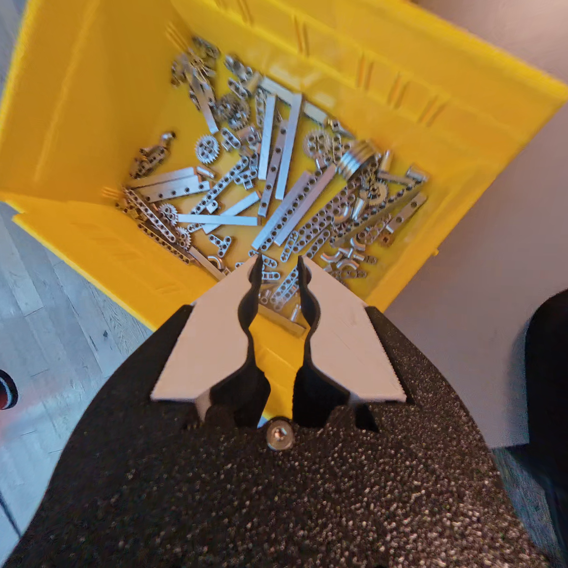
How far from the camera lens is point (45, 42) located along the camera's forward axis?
15.6 centimetres

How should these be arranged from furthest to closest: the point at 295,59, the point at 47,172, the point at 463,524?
1. the point at 47,172
2. the point at 295,59
3. the point at 463,524

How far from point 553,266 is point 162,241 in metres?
0.344

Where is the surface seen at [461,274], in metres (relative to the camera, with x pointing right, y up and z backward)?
(0.152, 0.008, -0.204)

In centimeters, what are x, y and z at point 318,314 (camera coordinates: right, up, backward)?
(1.4, -1.2, -9.5)

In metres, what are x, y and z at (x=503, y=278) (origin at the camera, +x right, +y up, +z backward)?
(0.182, 0.005, -0.197)

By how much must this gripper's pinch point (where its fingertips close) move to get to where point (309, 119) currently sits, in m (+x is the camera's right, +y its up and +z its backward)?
(0.022, 0.130, -0.057)

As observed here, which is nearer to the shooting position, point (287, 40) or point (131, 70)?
point (287, 40)

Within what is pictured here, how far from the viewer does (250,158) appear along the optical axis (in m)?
0.216

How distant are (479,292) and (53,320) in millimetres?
1727

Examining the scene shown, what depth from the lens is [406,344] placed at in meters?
0.079

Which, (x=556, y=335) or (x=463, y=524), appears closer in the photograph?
(x=463, y=524)

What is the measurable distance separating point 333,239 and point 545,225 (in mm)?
163

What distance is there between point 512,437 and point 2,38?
199.5 cm

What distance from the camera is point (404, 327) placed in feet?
0.723

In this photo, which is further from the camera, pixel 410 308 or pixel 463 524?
pixel 410 308

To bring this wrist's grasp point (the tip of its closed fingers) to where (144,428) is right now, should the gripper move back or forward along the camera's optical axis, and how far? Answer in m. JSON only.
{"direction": "back", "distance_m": 0.096}

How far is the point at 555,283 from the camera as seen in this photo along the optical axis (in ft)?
0.622

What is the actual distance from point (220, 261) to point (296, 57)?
171 mm

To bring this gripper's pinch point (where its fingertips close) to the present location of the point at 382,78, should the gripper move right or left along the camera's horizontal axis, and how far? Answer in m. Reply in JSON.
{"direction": "right", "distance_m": 0.058}

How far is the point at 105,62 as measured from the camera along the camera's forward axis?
185 millimetres

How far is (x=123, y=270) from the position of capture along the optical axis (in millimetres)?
185

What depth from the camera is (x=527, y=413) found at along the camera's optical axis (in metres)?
0.205

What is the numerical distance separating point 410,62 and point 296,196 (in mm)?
112

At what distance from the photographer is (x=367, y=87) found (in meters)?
0.151

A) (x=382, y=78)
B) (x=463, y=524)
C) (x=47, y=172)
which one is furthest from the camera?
(x=47, y=172)

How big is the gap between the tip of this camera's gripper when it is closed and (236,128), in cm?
15.2
